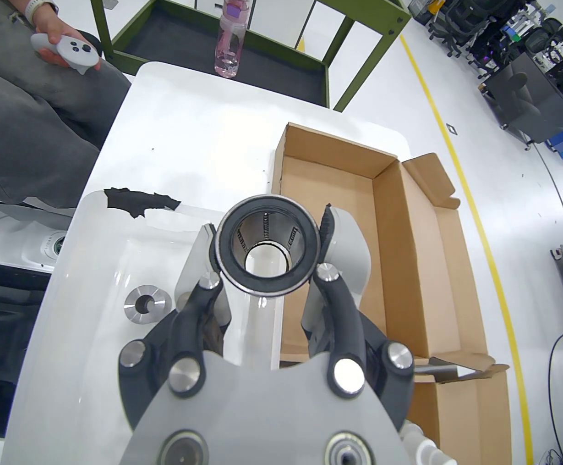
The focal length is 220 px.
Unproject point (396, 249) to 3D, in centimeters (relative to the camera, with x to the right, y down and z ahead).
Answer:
(18.6, 2.8, 35.8)

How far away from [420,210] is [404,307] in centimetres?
19.3

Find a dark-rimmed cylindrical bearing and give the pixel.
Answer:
(266, 245)

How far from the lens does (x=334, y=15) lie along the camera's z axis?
2107 millimetres

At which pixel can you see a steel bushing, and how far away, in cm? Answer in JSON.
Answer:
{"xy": [146, 304], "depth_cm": 22.8}

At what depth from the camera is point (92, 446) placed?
204mm

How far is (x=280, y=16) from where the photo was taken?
4.500 feet

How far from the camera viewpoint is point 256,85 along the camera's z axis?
0.700m

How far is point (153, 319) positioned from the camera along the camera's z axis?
21.7cm

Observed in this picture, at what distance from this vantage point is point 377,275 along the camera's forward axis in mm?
370

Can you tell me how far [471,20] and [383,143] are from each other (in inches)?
167.37

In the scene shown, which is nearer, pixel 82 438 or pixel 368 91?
pixel 82 438

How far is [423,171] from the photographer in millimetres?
414

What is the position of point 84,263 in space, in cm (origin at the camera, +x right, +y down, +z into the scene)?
(-21.4, 3.5, 22.7)

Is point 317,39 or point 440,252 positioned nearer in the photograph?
point 440,252

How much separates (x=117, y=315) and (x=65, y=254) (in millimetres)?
109

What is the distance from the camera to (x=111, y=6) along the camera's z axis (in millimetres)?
1169

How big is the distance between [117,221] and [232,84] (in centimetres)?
34.5

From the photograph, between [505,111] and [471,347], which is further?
[505,111]
